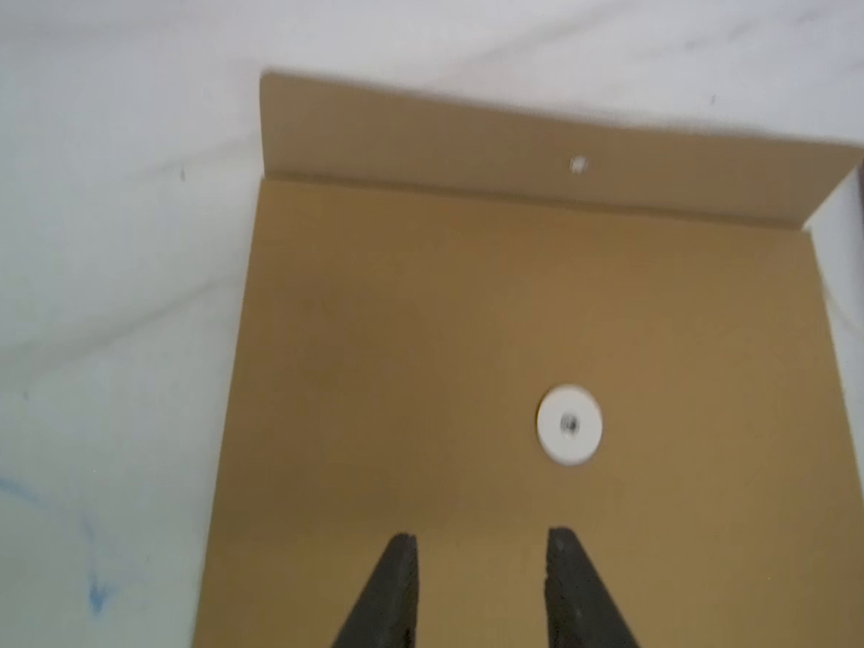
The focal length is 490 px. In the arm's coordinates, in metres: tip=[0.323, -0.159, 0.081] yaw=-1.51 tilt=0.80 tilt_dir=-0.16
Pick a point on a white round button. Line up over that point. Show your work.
White round button: at (568, 423)
Where the gripper would land: (415, 505)
Gap right in the image ≈ 0.055 m
Gap up in the image ≈ 0.025 m
Image right, in the arm's axes = (cos(yaw), sin(yaw)) = (cos(-1.51), sin(-1.51)) = (0.061, -0.998)
Image up, in the arm's axes = (-sin(yaw), cos(yaw)) = (0.998, 0.061)
Move = gap right × image right + gap up × image up = 0.055 × (0.061, -0.998) + 0.025 × (0.998, 0.061) = (0.028, -0.053) m
Goal = tip + move = (0.323, -0.159) + (0.028, -0.053) = (0.351, -0.212) m
Length of the move = √(0.028² + (-0.053)²) = 0.060 m
Already lined up (within 0.02 m)? 0.060 ≥ 0.02, so no
